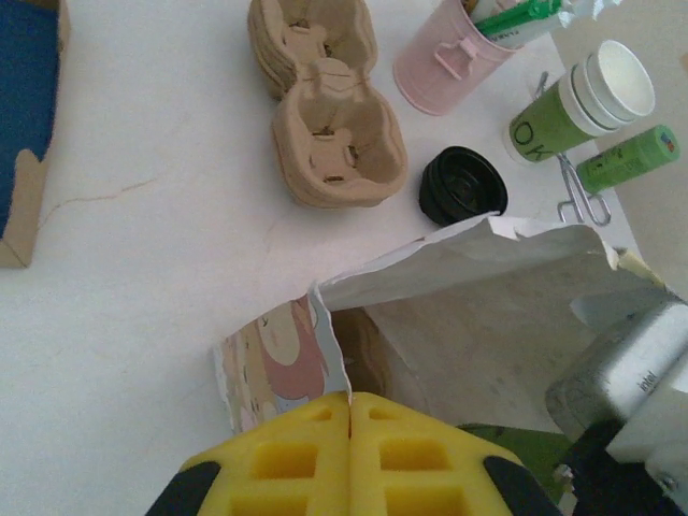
Question: What's the range from the camera to the surface at (24,146)? (in millimetres) Digits only.
Answer: 296

Question: I'm trying to figure out if the surface at (655,249) or the surface at (402,74) is closer to the camera. Which?
Answer: surface at (402,74)

Question: How far does the surface at (208,141) lie from the point of view of this shot? (in millimetres) Digits only.
Answer: 367

Question: Measure how much further back the surface at (393,80) is relative to the surface at (340,166). (in millimetres) Digits only.
Answer: 107

Question: depth of the surface at (429,86)
(in millimetres) Digits only.
Answer: 459

